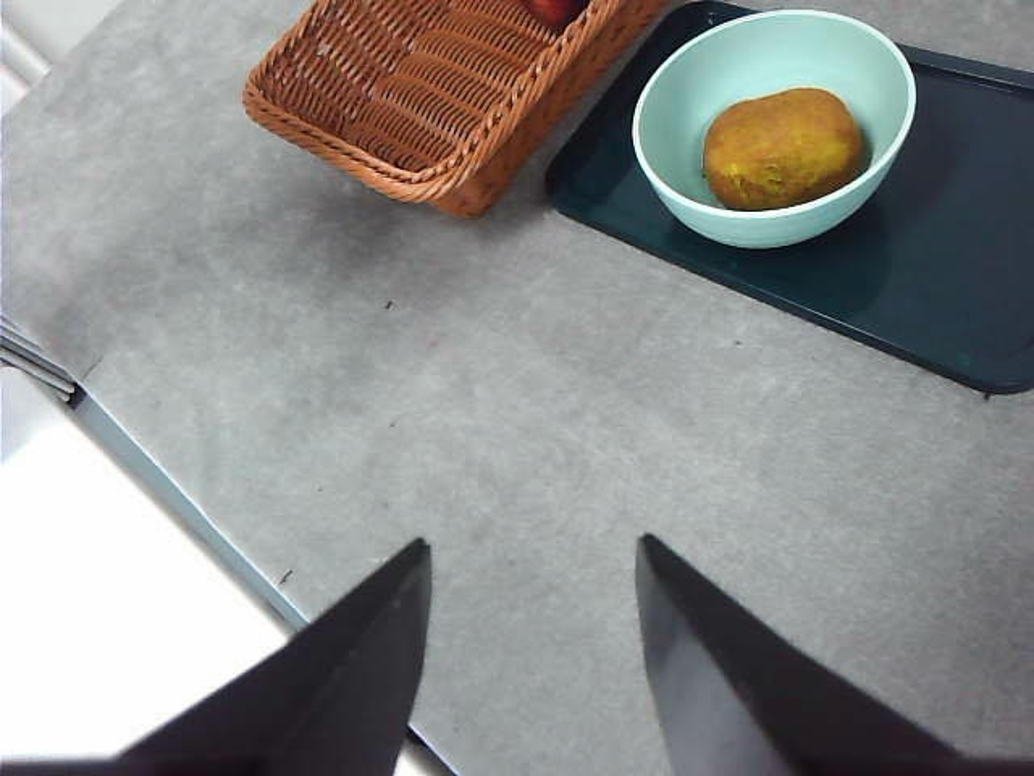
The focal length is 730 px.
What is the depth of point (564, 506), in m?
0.34
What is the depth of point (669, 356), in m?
0.35
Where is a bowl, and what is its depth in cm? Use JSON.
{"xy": [760, 55], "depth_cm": 36.5}
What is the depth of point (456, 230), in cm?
43.1
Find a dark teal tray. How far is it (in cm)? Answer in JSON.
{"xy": [924, 275], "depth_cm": 33.0}
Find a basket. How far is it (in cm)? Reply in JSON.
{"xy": [425, 97], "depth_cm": 47.6}
